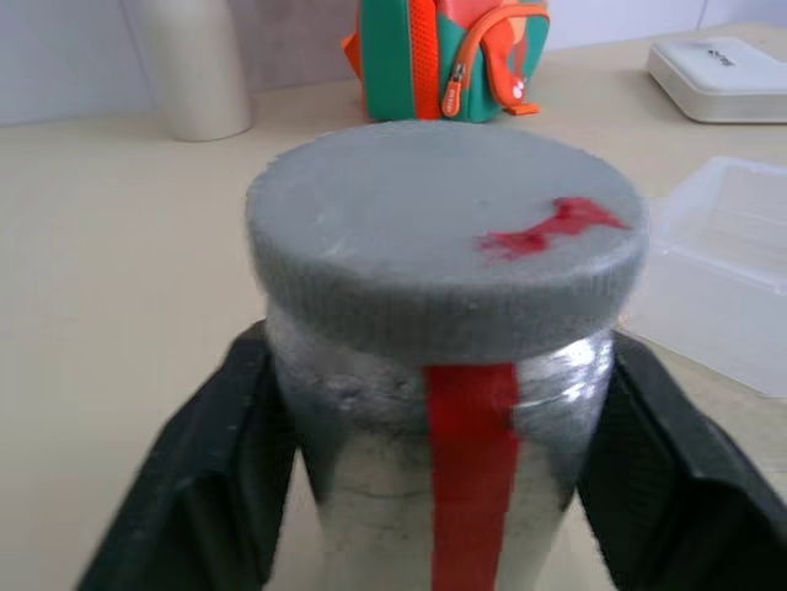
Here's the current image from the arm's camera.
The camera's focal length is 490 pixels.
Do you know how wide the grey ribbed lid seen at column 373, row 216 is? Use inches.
About 1.8 inches, judging by the image.
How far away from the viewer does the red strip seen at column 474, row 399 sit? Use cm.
Looks like 5.5 centimetres.
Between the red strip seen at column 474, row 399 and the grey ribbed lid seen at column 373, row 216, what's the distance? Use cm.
About 2.4 centimetres, straight-line.
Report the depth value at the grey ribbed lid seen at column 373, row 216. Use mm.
Looks like 58 millimetres.
